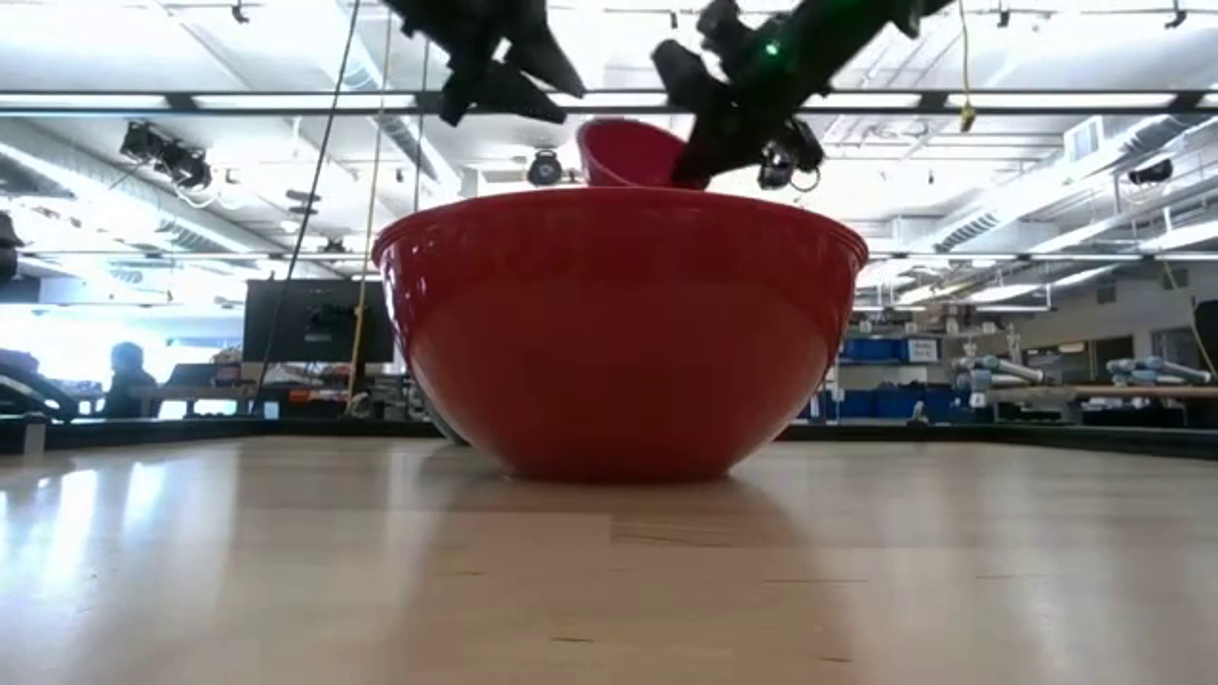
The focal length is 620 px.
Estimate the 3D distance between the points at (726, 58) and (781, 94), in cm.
5.8
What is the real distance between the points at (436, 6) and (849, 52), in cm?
30.5
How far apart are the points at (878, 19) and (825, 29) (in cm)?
3.4
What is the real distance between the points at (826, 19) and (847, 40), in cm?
2.1
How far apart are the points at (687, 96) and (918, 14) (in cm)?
16.0
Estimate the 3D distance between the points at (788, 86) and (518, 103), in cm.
22.6
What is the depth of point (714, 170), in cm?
52.8
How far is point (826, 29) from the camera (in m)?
0.429
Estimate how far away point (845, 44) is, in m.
0.433
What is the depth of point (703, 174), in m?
0.535
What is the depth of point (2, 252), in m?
0.413
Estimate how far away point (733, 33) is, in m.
0.481
